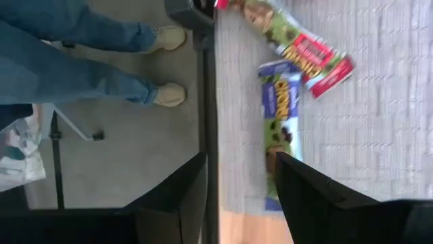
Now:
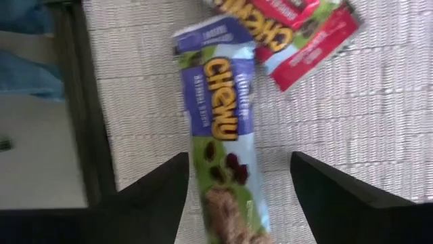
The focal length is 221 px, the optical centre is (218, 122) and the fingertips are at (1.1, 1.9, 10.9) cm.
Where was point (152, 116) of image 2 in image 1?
[243, 108]
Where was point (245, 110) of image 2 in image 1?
[294, 105]
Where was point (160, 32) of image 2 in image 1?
[252, 64]
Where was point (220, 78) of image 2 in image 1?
[282, 89]
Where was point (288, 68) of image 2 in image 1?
[319, 86]
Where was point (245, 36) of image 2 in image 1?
[296, 69]
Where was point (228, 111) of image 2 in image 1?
[284, 105]
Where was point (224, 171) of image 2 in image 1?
[280, 135]
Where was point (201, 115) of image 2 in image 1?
[270, 107]
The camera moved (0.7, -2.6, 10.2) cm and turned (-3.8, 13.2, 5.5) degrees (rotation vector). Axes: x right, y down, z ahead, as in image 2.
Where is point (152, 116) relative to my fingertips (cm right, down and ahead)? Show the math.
Match in image 1: (243, 108)
Lens distortion: small
With the camera's turn undone = (243, 108) rotated by (3.8, -13.2, -5.5) degrees = (190, 93)
Disparity in x = 190 − 152 = 38 px
Pixels from centre = 190 − 218 = -28 px
Depth = (focal length × move right − pixels from centre × move ahead) ÷ disparity = (221 × 0.7 − (-28) × 10.2) ÷ 38 = (154.7 − (-285.6)) ÷ 38 = 440.3 ÷ 38 = 11.6 cm
Right of the camera = (x − centre x) × depth ÷ focal length = (152 − 218) × 11.6 ÷ 221 = -3.5 cm
Down from the camera = (y − centre y) × depth ÷ focal length = (116 − 122) × 11.6 ÷ 221 = -0.3 cm
From the fingertips = (right, down, depth) − fingertips = (-3.5, -0.3, 11.6) − (1.1, 1.9, 10.9) = (-4.6, -2.2, 0.7) cm
Would closing now pinch that exact spot? no
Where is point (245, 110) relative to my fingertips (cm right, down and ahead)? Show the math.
Match in image 1: (294, 105)
Lens distortion: small
With the camera's turn undone = (294, 105) rotated by (3.8, -13.2, -5.5) degrees = (238, 87)
Disparity in y = 87 − 110 = -23 px
Pixels from centre = 87 − 122 = -35 px
Depth = (focal length × move down − pixels from centre × move ahead) ÷ disparity = (221 × (-2.6) − (-35) × 10.2) ÷ (-23) = (-574.6 − (-357)) ÷ (-23) = -217.6 ÷ (-23) = 9.5 cm
Right of the camera = (x − centre x) × depth ÷ focal length = (245 − 218) × 9.5 ÷ 221 = 1.2 cm
Down from the camera = (y − centre y) × depth ÷ focal length = (110 − 122) × 9.5 ÷ 221 = -0.5 cm
From the fingertips = (right, down, depth) − fingertips = (1.2, -0.5, 9.5) − (1.1, 1.9, 10.9) = (0.1, -2.4, -1.4) cm
Would closing now pinch that exact spot? no
